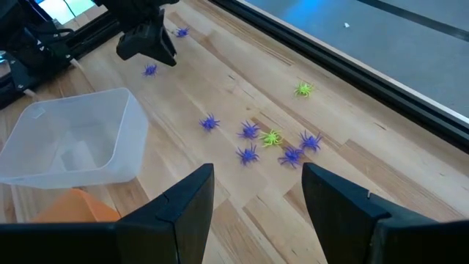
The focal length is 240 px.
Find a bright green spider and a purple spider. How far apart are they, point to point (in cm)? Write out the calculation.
Bright green spider: pixel (271, 138), depth ~ 32.6 cm
Purple spider: pixel (310, 143), depth ~ 31.0 cm
Difference across the image ~ 4.9 cm
Depth difference = 32.6 - 31.0 = 1.6 cm
Distance = sqrt(difference across the image**2 + depth difference**2) = sqrt(4.9**2 + 1.6**2) = 5.2 cm
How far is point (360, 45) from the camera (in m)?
1.487
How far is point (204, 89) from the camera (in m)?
0.397
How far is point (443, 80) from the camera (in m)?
1.253
